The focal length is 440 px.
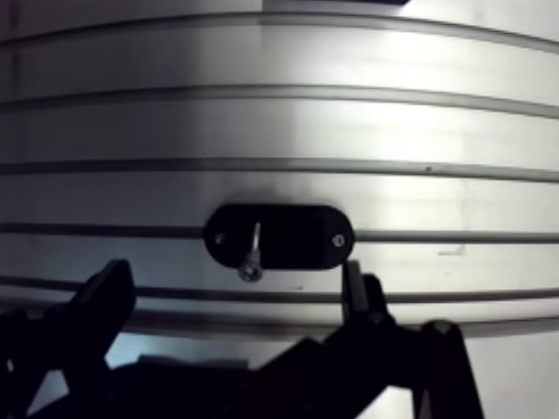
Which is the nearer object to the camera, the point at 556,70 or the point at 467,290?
the point at 556,70

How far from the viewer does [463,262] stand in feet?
1.010

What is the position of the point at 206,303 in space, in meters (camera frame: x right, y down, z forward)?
(-0.057, 0.072, 0.329)

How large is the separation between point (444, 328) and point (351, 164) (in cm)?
19.4

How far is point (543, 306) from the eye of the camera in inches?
12.44

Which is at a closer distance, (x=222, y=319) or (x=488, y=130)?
(x=488, y=130)

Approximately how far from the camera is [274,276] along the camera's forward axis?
318 mm

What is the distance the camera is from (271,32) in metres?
0.272

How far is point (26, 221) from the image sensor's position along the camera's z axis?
318 millimetres

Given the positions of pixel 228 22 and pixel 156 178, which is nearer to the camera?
pixel 228 22

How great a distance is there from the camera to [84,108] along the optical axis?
292 mm

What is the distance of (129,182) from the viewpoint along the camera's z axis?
0.305 meters

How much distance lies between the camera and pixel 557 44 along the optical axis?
0.860 feet

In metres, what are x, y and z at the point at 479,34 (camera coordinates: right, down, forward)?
(0.138, -0.124, 0.265)

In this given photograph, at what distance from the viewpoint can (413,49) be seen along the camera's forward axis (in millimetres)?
269

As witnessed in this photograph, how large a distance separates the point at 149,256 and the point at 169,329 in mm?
60

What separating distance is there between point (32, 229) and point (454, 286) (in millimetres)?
344

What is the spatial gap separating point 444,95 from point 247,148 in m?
0.141

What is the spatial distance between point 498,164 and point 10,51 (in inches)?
15.04

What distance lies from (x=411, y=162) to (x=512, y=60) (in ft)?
0.352

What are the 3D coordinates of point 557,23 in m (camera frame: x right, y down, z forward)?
(0.201, -0.141, 0.253)
